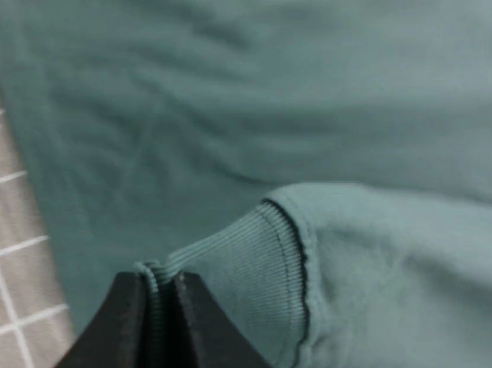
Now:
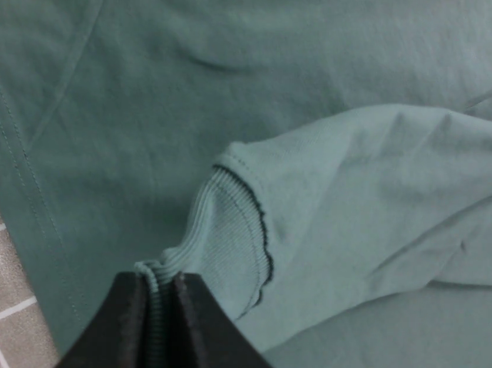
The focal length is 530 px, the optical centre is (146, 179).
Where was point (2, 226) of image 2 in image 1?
[64, 306]
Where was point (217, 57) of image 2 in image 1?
[247, 172]
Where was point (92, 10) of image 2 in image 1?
[148, 132]
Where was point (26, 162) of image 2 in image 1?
[87, 250]
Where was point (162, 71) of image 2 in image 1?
[202, 181]
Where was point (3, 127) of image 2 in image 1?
[70, 220]
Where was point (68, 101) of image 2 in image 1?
[124, 201]
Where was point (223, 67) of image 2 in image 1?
[253, 180]
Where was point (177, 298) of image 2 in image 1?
on the gripper
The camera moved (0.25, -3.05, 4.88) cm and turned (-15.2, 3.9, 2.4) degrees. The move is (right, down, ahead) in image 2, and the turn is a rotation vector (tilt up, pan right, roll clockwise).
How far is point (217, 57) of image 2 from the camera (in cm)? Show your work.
In image 1: (247, 172)
Lens distortion: small
Without the rotation = (247, 172) rotated by (15.2, -3.9, -2.4) degrees = (210, 25)
Parallax in y = 25 - 57 = -32 px
Pixels from centre = 25 - 179 = -154 px
Depth = (focal length × move down - pixels from centre × move ahead) / parallax = (530 × (-3.05) - (-154) × 4.88) / (-32) = (-1616.5 - (-751.52)) / (-32) = -864.98 / (-32) = 27.0 cm
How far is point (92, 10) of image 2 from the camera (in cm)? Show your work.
In image 1: (148, 132)
Lens distortion: small
Without the rotation = (148, 132) rotated by (15.2, -3.9, -2.4) degrees = (105, -16)
Parallax in y = -16 - 10 = -26 px
Pixels from centre = -16 - 179 = -195 px
Depth = (focal length × move down - pixels from centre × move ahead) / parallax = (530 × (-3.05) - (-195) × 4.88) / (-26) = (-1616.5 - (-951.6)) / (-26) = -664.9 / (-26) = 25.6 cm
